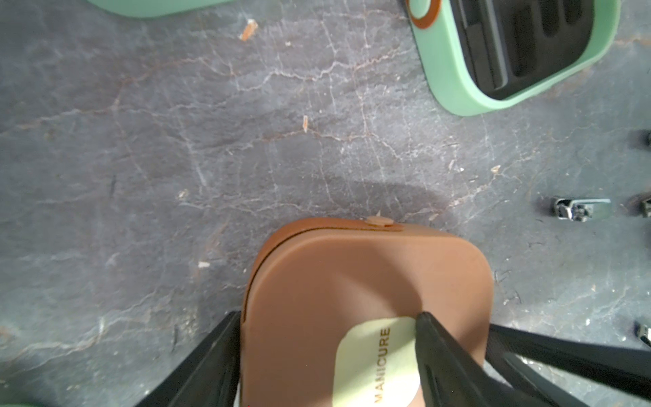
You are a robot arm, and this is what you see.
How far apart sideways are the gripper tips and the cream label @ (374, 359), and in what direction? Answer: 0.018m to the right
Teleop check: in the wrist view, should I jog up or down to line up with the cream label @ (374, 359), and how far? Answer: 0.007m down
